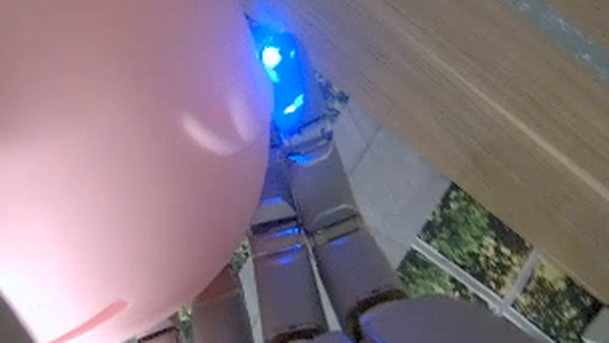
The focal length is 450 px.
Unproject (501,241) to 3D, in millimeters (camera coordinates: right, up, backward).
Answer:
(222, -81, -584)

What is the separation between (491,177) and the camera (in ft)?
1.674

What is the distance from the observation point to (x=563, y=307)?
1.934ft

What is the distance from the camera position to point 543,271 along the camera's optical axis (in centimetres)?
58.9

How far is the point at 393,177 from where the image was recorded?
569mm

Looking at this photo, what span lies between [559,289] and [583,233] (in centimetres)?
13.2

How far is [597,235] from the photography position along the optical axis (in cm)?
47.3

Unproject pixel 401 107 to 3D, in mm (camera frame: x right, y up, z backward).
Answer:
(92, 56, -508)

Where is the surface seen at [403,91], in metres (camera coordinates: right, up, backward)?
(0.088, 0.067, -0.482)

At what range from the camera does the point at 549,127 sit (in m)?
0.391

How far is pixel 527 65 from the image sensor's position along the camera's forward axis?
0.354 metres

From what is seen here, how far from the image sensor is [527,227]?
21.69 inches

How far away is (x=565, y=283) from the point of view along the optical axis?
0.593 meters
